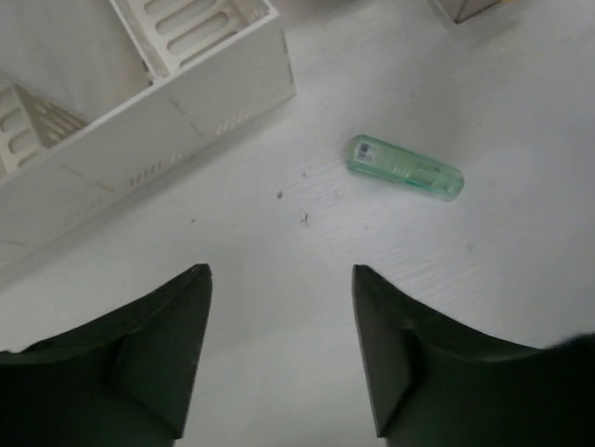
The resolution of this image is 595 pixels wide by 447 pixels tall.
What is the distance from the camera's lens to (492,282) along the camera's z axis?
0.270 m

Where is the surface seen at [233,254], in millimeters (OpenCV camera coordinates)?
(-49, 23, 293)

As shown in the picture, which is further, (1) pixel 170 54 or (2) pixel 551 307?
(1) pixel 170 54

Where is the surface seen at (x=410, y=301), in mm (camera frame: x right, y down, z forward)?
(30, 21, 103)

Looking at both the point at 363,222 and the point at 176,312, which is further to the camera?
the point at 363,222

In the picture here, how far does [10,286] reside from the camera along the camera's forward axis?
30.5 cm

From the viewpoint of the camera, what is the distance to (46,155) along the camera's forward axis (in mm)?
224

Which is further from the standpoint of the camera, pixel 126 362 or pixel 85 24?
pixel 85 24

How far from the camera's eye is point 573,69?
293 millimetres

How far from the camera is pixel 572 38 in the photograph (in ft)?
0.980

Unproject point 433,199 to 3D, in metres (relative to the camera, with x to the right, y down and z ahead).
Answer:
(0.100, -0.017, 0.285)

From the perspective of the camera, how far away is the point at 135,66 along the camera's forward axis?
311 mm

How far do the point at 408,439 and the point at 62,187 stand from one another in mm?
262

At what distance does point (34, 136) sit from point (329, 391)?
31.6 cm

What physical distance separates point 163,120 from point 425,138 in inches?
7.44

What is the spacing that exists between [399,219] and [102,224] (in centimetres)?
23.2

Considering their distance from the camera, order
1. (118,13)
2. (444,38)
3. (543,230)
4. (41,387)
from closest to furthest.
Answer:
1. (41,387)
2. (118,13)
3. (543,230)
4. (444,38)

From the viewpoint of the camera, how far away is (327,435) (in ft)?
0.856

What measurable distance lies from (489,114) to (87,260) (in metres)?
0.331

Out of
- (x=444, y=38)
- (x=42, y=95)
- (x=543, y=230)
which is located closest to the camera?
(x=42, y=95)

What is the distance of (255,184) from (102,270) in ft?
0.452

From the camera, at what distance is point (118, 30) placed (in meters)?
0.301

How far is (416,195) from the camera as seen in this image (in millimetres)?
287
